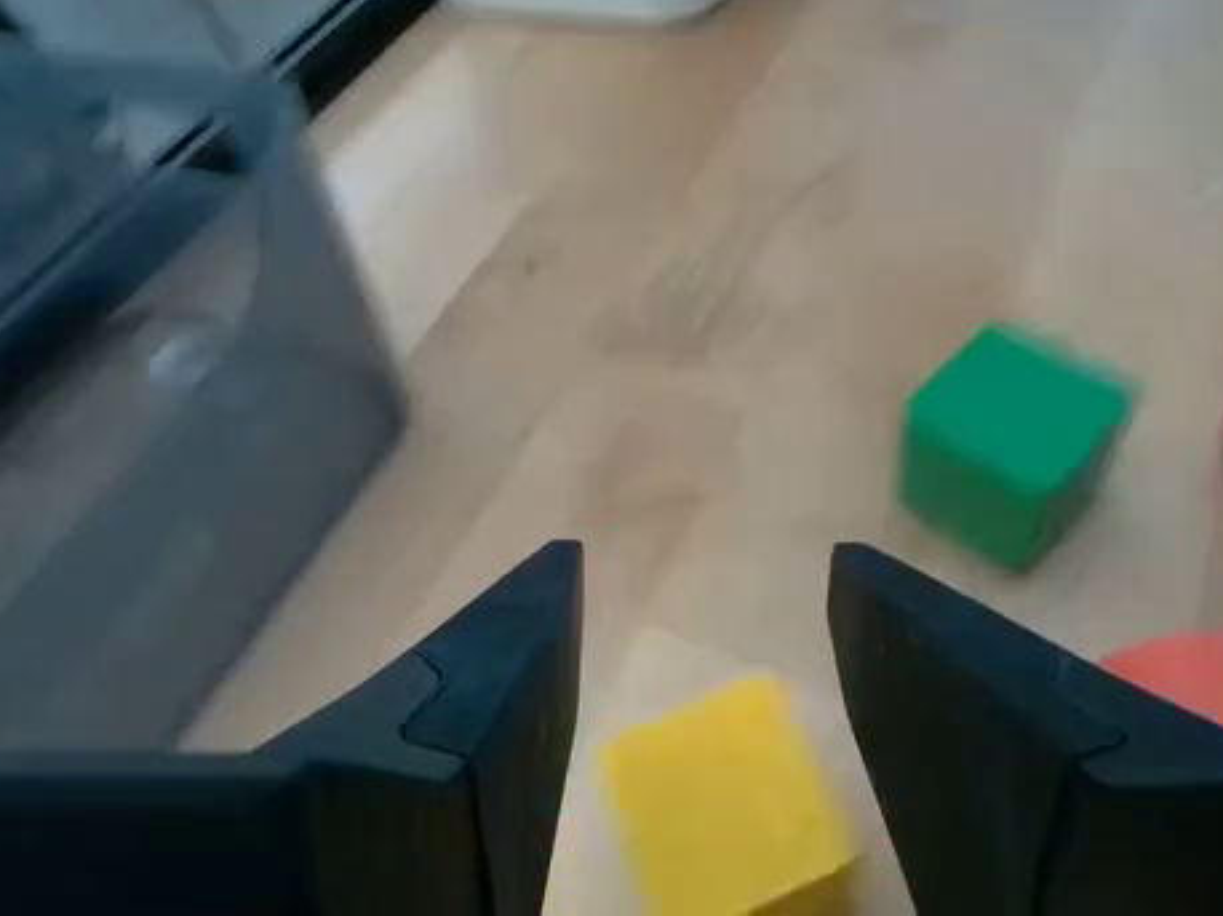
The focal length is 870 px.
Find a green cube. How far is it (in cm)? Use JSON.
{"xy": [1013, 441], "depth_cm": 14.8}
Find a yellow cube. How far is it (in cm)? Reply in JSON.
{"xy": [727, 789], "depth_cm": 12.2}
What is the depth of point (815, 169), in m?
0.25
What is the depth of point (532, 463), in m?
0.20
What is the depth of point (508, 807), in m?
0.07
